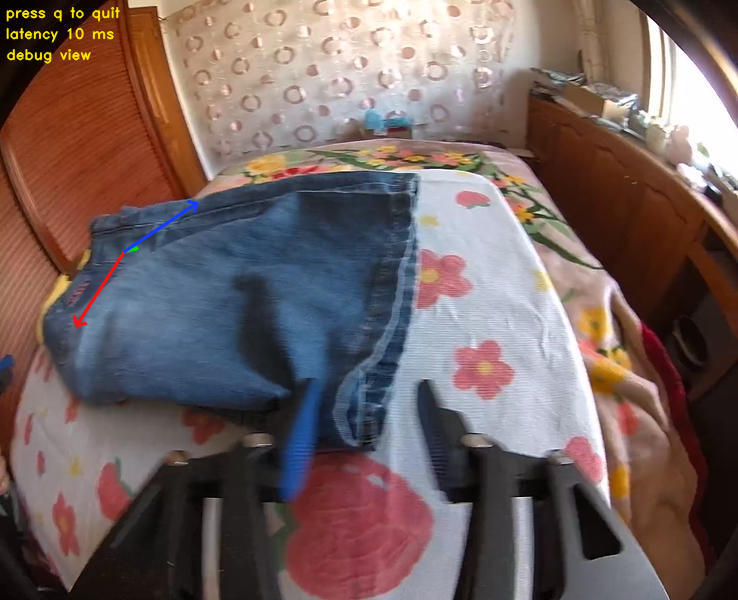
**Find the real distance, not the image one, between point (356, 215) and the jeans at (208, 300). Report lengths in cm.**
about 12.6 cm

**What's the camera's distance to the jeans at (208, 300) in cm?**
about 17.6 cm

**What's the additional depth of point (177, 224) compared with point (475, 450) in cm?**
about 18.5 cm

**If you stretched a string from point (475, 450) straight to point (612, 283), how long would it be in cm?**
about 65.7 cm

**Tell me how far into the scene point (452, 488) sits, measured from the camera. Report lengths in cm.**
about 6.5 cm

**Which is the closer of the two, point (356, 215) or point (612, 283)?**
point (356, 215)

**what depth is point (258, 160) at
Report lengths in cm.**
about 118.0 cm

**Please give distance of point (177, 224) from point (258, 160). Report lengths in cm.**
about 117.2 cm

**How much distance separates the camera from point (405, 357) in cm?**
about 15.2 cm

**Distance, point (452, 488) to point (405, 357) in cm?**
about 9.0 cm

